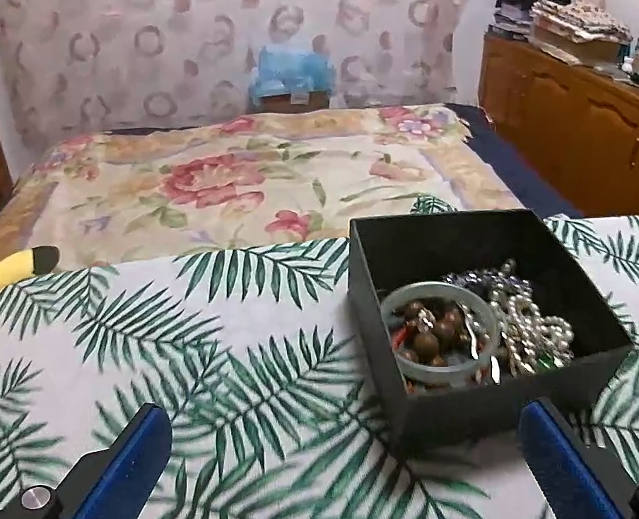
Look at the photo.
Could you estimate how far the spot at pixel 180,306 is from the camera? ~29cm.
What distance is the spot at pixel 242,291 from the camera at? ~30cm.
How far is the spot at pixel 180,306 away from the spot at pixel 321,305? ~10cm.
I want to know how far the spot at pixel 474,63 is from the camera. ~200cm.
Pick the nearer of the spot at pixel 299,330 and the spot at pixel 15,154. The spot at pixel 299,330.
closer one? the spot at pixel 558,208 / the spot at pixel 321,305 The spot at pixel 321,305.
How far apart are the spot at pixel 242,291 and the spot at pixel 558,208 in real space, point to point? ~92cm.
